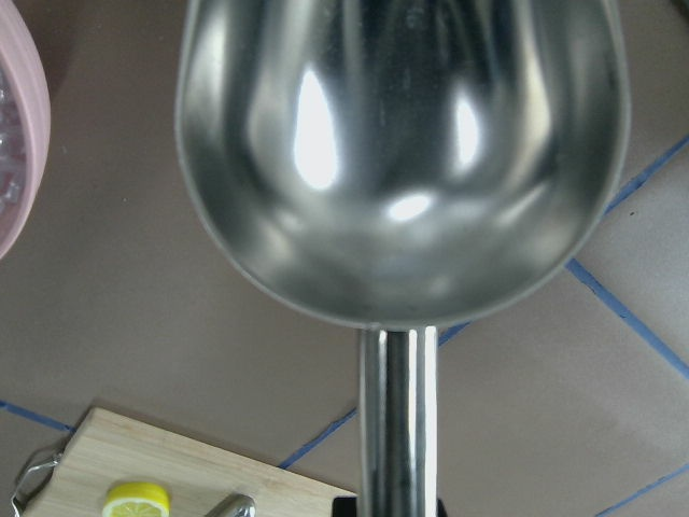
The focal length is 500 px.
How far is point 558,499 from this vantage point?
599 millimetres

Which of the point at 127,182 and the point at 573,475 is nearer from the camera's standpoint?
the point at 127,182

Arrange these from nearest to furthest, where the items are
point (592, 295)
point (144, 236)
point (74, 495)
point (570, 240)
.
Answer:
point (570, 240)
point (144, 236)
point (592, 295)
point (74, 495)

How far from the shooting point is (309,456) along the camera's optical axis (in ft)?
1.634

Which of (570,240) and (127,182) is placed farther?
(127,182)

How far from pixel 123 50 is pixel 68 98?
4.5 cm

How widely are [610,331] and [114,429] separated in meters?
0.444

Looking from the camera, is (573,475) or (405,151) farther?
(573,475)

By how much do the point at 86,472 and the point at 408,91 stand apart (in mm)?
464

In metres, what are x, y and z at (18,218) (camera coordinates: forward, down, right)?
(0.223, -0.017, -0.147)

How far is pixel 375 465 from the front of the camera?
0.115 meters

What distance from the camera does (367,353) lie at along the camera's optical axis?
123 mm

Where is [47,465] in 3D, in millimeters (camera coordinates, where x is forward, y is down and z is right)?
(450, 190, -271)

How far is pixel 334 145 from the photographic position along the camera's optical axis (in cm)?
14.7

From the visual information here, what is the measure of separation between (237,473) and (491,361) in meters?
0.262

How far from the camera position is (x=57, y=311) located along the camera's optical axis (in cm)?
37.0

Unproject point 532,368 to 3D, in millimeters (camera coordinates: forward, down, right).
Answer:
(462, 104, 173)

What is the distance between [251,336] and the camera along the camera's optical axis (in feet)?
1.325

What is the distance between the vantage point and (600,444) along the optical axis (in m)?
0.543

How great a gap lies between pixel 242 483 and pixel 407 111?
0.443 m

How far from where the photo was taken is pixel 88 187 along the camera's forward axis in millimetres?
319

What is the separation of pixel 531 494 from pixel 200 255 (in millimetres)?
486

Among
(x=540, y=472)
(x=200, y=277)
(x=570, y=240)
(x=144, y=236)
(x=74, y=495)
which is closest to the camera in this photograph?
(x=570, y=240)
